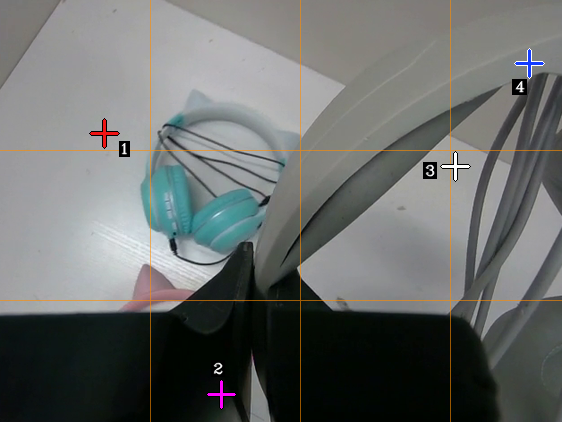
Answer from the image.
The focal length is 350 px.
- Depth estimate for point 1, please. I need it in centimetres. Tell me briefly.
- The depth is 47.5 centimetres.
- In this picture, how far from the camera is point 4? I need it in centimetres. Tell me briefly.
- Roughly 7.4 centimetres from the viewpoint.
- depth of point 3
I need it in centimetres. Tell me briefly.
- 54.5 centimetres, roughly.
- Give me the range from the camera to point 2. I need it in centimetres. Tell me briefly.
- It's 6.5 centimetres away.
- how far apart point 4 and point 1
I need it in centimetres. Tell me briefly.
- Best guess: 50.1 centimetres.
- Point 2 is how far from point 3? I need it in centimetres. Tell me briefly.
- Around 56.7 centimetres, point to point.
